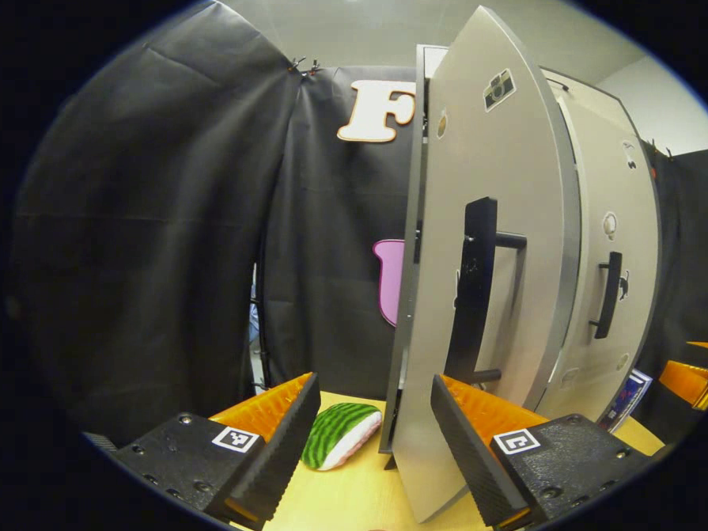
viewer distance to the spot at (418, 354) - 31.6 centimetres
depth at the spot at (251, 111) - 53.2 centimetres
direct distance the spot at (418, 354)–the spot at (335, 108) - 84.4 centimetres
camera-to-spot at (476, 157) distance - 19.6 centimetres
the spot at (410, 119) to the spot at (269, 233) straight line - 57.7 centimetres
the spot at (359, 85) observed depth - 66.1 centimetres
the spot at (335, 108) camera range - 69.9 centimetres
